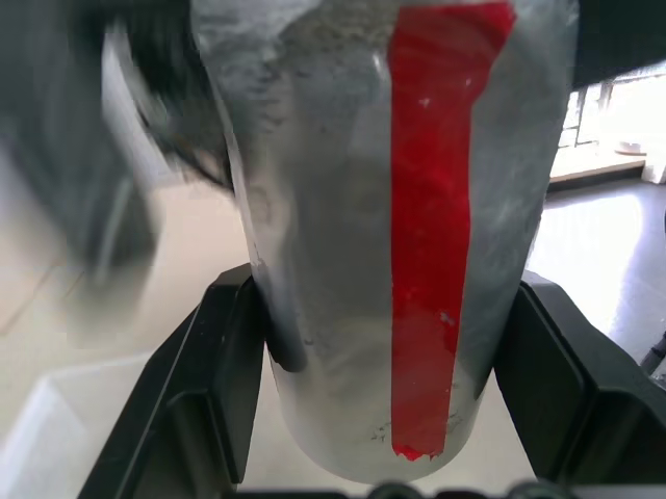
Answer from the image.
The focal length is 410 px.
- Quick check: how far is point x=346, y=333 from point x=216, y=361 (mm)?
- 21 millimeters
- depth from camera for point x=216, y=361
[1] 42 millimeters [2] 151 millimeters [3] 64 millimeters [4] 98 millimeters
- 3
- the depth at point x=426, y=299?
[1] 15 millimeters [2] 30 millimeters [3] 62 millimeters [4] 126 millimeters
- 3
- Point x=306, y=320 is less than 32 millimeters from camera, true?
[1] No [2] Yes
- 1
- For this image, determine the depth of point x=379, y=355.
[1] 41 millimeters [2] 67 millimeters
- 2
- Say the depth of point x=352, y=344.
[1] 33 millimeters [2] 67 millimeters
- 2
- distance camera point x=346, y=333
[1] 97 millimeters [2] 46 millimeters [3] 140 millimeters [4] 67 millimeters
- 4
